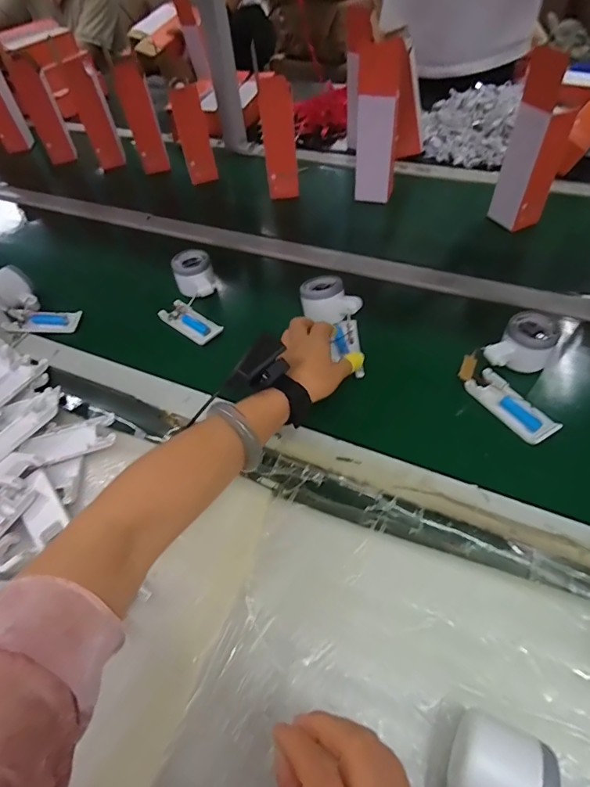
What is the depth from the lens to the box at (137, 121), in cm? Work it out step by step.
Edges: (119, 57), (161, 173)
True span parallel to the image plane: about 26.0 cm
Span in the image = sqrt((161 - 119)^2 + (173 - 57)^2) = 123 px
Focal length: about 440 px
Distance from the camera = focal length * true span / span in the image = 440 * 26.0 / 123 = 93.0 cm
